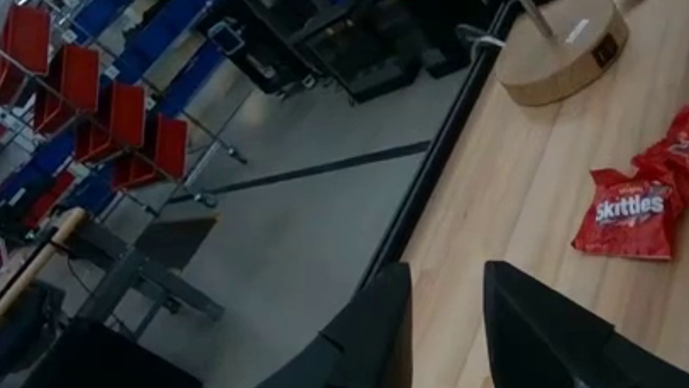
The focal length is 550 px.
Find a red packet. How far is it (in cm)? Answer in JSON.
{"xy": [628, 224], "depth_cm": 38.9}
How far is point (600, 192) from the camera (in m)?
0.422
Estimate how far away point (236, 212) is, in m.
3.568
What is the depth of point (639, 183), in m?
0.393
